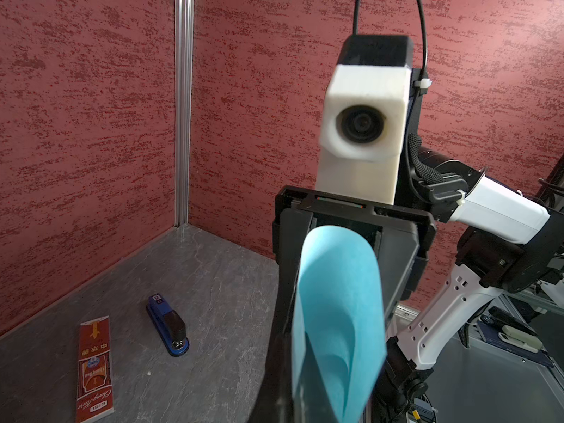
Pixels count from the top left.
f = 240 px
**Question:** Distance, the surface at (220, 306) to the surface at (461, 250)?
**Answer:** ~56.7 centimeters

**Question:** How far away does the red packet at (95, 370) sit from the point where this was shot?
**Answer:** About 45.6 centimeters.

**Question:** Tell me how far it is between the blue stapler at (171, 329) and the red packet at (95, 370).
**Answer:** Somewhere around 13.2 centimeters.

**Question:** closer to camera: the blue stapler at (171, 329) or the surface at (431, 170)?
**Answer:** Pretty sure it's the surface at (431, 170).

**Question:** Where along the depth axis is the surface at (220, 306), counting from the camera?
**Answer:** About 64.6 centimeters.

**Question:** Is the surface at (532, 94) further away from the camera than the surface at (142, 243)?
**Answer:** Nope.

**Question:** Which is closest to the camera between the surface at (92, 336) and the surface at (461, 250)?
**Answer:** It's the surface at (461, 250).

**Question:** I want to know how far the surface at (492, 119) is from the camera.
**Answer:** I'd estimate 54.3 centimeters.

